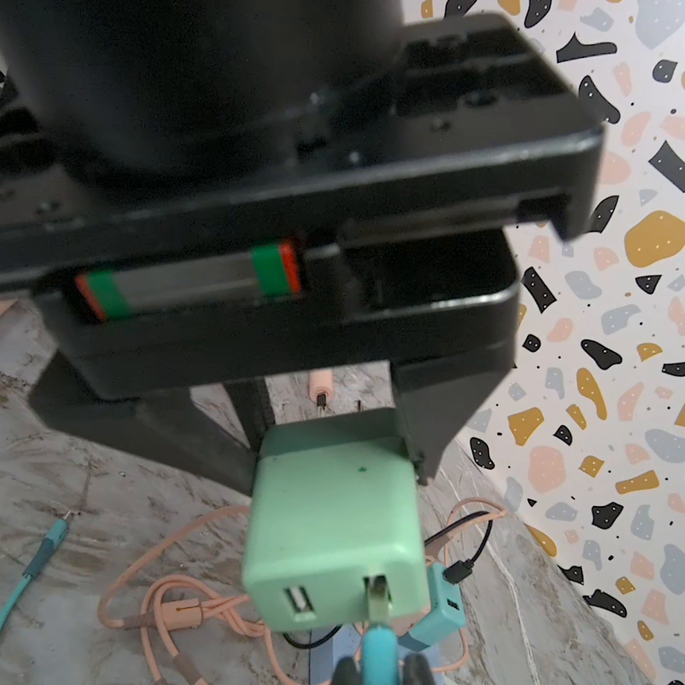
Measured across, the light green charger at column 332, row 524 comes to 3.8 cm.
